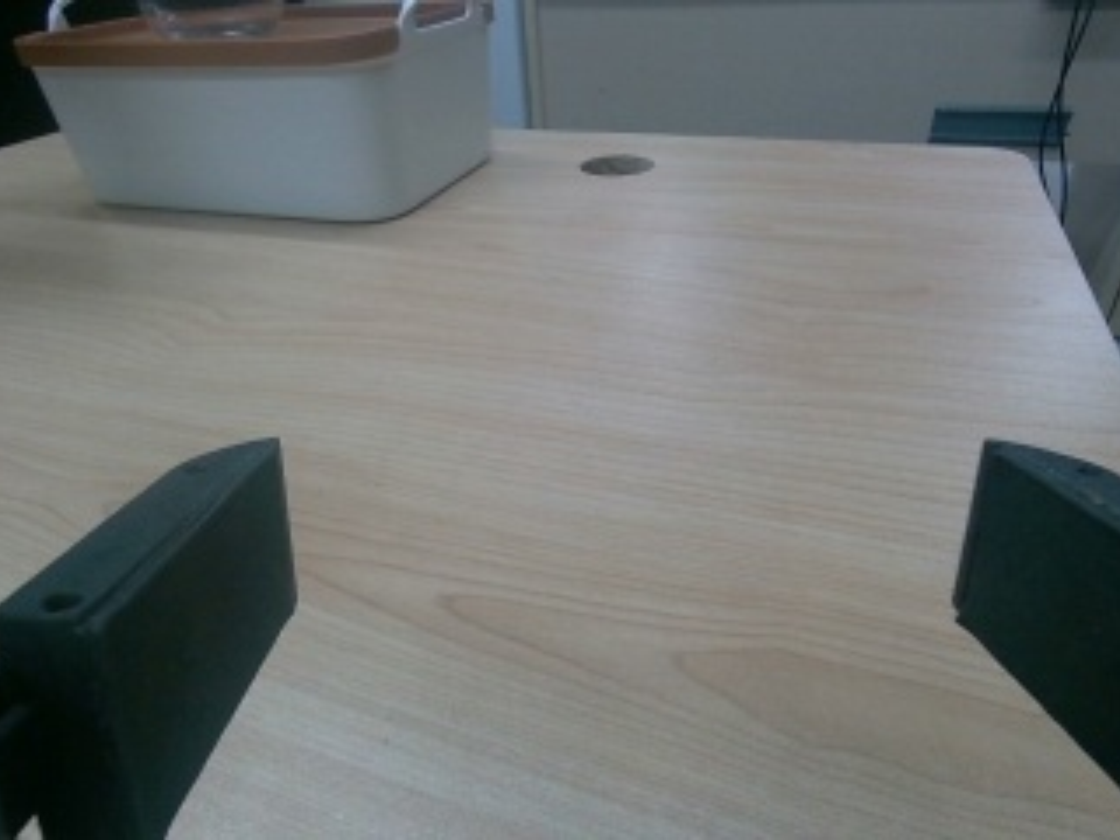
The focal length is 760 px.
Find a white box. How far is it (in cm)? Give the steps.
Position in the image: (274, 141)
Endpoints: (50, 111), (488, 111)
Apparent span = 488 − 50 = 438 px
Actual span ≈ 32.2 cm
Distance from the camera = focal length × actual span / apparent span = 760 × 32.2 / 438 = 55.9 cm
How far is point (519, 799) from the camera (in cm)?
17.5
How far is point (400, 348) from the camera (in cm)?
37.1
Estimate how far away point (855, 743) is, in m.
0.183
